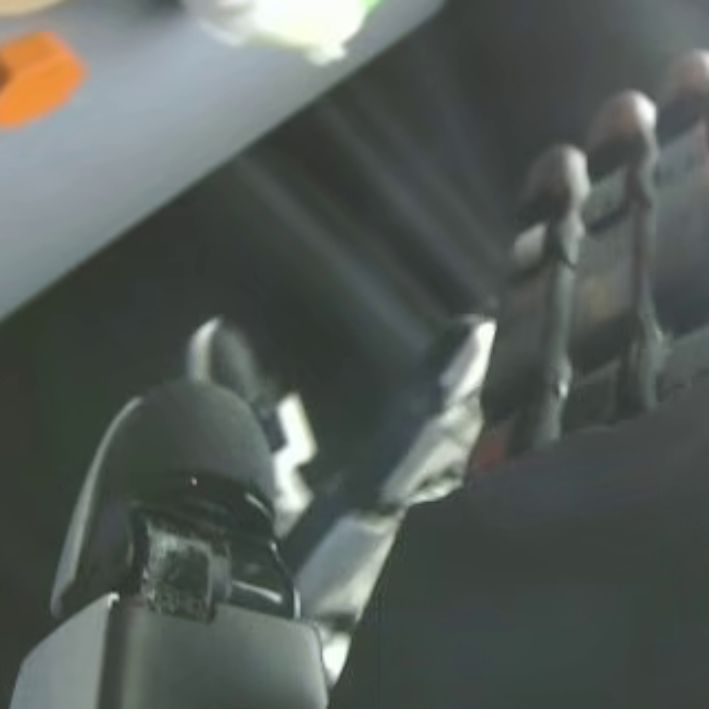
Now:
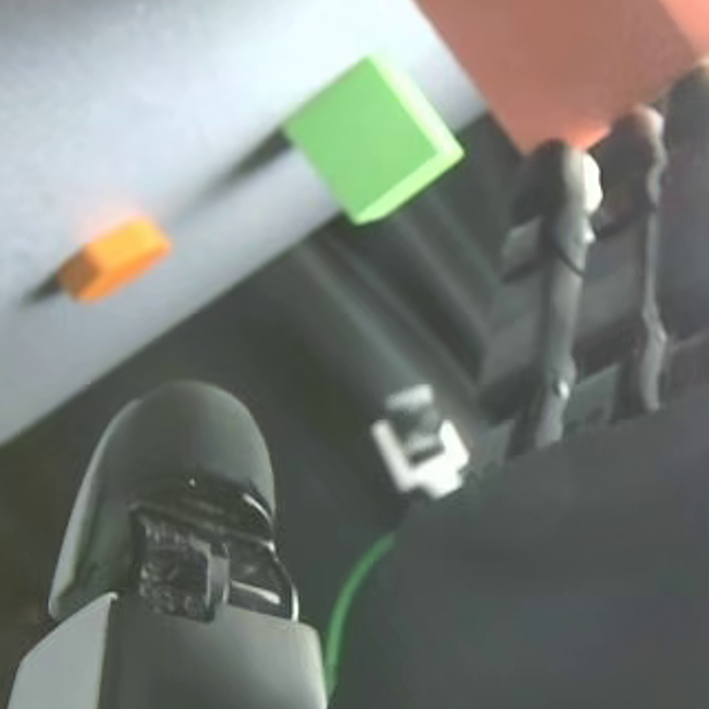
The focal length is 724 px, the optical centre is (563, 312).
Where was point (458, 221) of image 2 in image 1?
[412, 137]
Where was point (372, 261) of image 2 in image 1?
[324, 181]
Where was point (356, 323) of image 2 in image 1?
[312, 244]
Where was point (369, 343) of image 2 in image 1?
[327, 264]
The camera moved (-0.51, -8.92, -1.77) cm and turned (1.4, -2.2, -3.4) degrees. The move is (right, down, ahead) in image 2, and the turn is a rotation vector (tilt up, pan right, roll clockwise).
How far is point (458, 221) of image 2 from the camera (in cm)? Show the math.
Same point in image 1: (412, 137)
Lens distortion: small
With the camera's turn undone = (412, 137) rotated by (-1.4, 2.2, 3.4) degrees = (452, 149)
Disparity in y = 149 - 221 = -72 px
Pixels from centre = 149 - 312 = -163 px
Depth = (focal length × move down - pixels from centre × move ahead) / disparity = (724 × (-8.92) - (-163) × (-1.77)) / (-72) = (-6458.08 - 288.51) / (-72) = -6746.59 / (-72) = 93.7 cm
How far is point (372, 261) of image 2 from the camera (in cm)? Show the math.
Same point in image 1: (324, 181)
Lens distortion: small
With the camera's turn undone = (324, 181) rotated by (-1.4, 2.2, 3.4) degrees = (363, 188)
Disparity in y = 188 - 261 = -73 px
Pixels from centre = 188 - 312 = -124 px
Depth = (focal length × move down - pixels from centre × move ahead) / disparity = (724 × (-8.92) - (-124) × (-1.77)) / (-73) = (-6458.08 - 219.48) / (-73) = -6677.56 / (-73) = 91.5 cm
